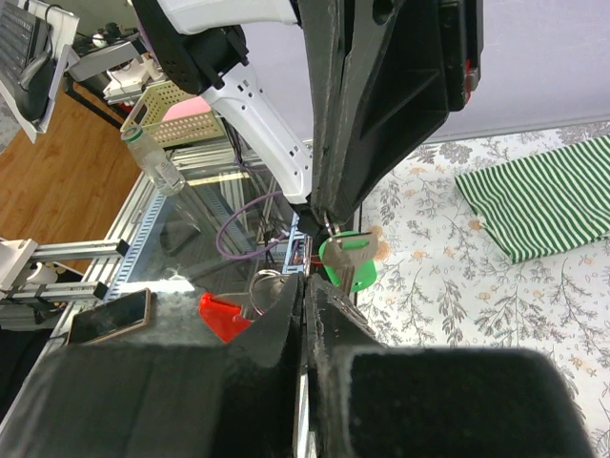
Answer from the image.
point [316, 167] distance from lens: 153 millimetres
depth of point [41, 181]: 1768 millimetres
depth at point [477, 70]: 168 millimetres
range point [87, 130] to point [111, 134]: 154 millimetres
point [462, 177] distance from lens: 662 millimetres
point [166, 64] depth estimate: 427 millimetres
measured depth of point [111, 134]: 2188 millimetres
